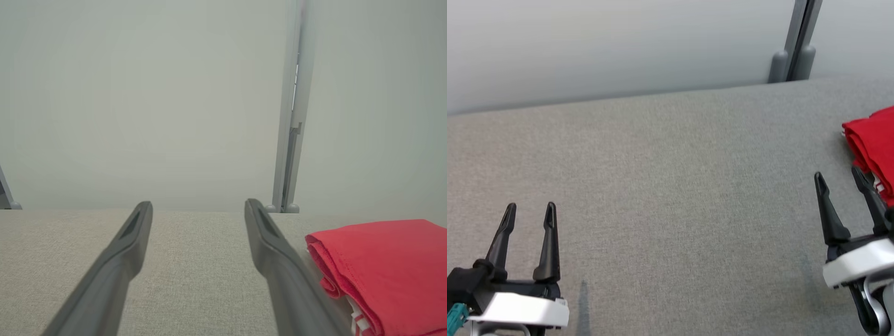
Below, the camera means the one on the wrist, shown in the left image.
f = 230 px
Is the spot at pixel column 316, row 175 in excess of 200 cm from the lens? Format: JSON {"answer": false}
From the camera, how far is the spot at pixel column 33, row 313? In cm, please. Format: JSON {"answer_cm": 22.3}
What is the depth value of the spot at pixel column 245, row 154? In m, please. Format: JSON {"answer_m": 0.706}
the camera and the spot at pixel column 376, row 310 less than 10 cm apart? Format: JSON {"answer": false}
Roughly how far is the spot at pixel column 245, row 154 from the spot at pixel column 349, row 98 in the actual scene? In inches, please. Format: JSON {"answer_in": 12.0}
